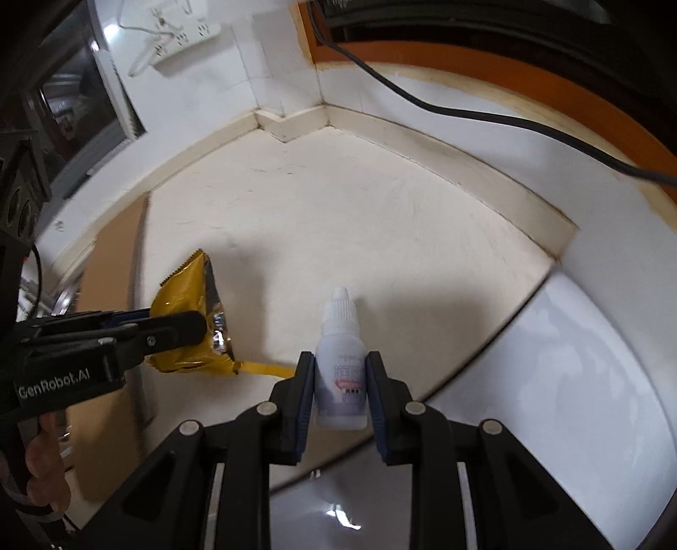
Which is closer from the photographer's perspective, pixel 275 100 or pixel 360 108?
pixel 360 108

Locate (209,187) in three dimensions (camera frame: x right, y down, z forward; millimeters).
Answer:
(-197, -155, 333)

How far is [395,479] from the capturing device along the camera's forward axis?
0.118 meters

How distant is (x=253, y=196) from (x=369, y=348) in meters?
0.230

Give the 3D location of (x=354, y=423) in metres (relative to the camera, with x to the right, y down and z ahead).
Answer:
(0.006, 0.057, 0.100)

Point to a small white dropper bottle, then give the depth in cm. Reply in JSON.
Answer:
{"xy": [341, 372], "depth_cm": 10.7}

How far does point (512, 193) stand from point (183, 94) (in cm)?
54.4

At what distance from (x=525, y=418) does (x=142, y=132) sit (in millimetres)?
660

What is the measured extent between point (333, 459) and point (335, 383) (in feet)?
0.215

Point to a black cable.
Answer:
[466,112]

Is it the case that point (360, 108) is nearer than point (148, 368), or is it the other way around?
point (148, 368)

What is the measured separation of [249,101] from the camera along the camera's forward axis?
0.399 metres

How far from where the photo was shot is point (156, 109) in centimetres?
30.5

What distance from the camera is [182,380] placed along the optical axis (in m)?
0.170

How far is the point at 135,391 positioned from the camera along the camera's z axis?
6.28 inches

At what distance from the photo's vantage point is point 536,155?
0.133 metres

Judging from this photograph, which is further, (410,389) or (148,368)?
(148,368)

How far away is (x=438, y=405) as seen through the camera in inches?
5.39

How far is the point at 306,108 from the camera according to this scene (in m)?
0.346
